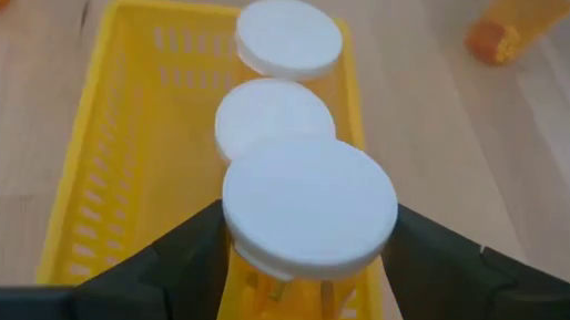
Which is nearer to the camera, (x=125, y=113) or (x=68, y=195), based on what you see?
(x=68, y=195)

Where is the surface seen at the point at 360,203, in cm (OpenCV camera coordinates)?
(1.9, 1.1, 9.2)

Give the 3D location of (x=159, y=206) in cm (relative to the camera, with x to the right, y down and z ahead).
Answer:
(-6.3, 2.3, 17.8)

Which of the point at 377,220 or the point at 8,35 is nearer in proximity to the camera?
the point at 377,220

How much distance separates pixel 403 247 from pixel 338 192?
0.80 inches

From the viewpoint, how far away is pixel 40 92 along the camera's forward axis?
19.5 cm

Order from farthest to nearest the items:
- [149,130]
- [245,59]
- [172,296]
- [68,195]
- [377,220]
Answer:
[149,130] → [245,59] → [68,195] → [377,220] → [172,296]

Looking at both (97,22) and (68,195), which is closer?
(68,195)

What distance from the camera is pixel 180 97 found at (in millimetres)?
197

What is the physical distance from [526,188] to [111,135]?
233mm

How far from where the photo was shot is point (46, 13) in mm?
218

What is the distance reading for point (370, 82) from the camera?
0.779 ft

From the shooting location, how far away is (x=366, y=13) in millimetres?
264

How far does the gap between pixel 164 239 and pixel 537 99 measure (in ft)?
0.902

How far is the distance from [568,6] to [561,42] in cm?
8.5

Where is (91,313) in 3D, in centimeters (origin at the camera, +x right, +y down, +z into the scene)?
(-2.2, 1.8, 4.0)

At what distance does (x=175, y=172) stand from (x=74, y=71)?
8.9 centimetres

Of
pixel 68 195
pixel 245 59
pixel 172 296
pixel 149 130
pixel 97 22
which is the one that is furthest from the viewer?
pixel 97 22

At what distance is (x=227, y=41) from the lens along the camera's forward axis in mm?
172

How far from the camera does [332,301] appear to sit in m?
0.099

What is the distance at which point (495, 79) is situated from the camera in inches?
10.13

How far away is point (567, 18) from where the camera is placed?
0.298 m

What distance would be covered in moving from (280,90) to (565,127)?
0.217 meters
